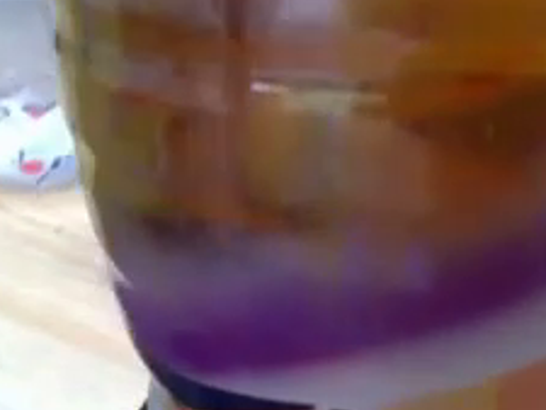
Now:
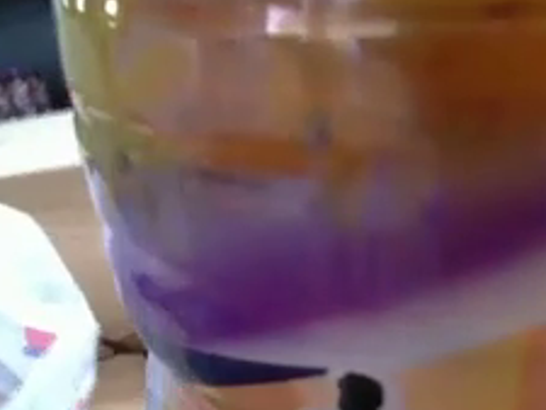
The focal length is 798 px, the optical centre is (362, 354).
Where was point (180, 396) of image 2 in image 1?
on the gripper
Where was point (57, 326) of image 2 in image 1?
out of view
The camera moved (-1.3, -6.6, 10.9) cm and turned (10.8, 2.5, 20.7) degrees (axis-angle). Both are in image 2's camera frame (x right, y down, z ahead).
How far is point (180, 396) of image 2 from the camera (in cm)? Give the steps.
Same point in image 1: it moves with the camera, so can't triangulate
Depth by eye ≈ 7.0 cm
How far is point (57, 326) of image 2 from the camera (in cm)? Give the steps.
Same point in image 1: out of view, so can't triangulate
Depth by eye ≈ 43.5 cm
